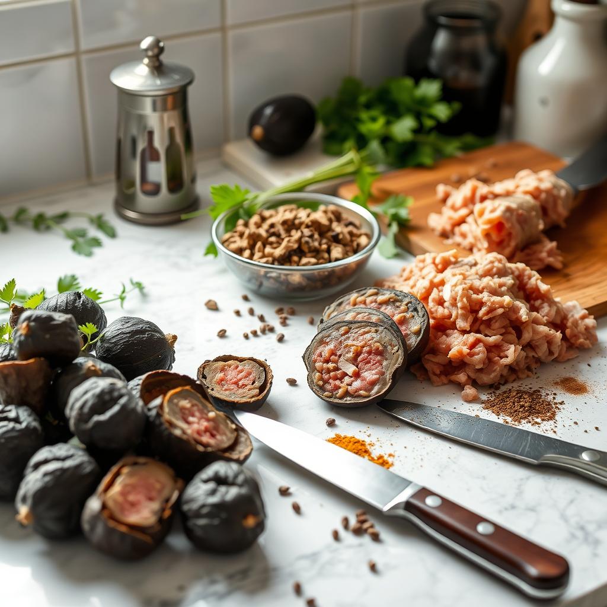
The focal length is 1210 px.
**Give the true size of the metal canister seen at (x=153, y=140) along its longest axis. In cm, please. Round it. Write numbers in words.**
Fourteen centimetres

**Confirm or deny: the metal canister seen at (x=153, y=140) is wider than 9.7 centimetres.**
Nope

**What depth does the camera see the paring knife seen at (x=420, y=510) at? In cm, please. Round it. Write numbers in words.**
Sixty-six centimetres

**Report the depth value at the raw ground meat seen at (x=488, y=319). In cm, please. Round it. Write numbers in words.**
Seventy-seven centimetres

